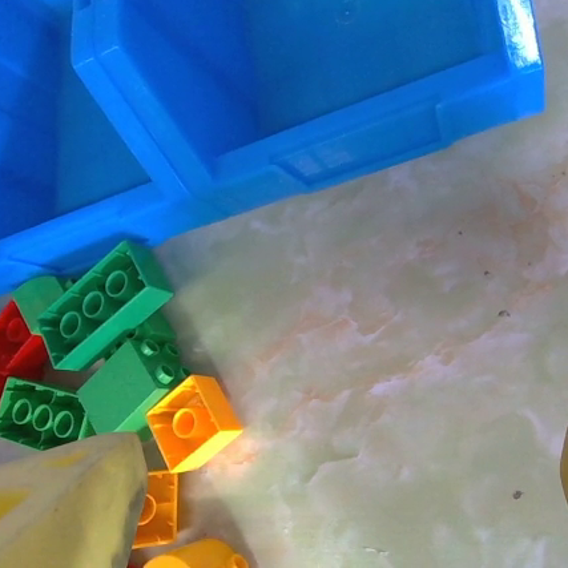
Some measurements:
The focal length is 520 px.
(1) Is the gripper's horizontal pixel coordinate smaller or larger than the orange brick at (193, 422)'s, when x is measured from the left edge of the camera image?
[a] larger
[b] smaller
Solution: a
(2) If the camera were rotated 180 degrees about its viewing axis, would the orange brick at (193, 422) appear to the left of the gripper?
[a] yes
[b] no
Solution: b
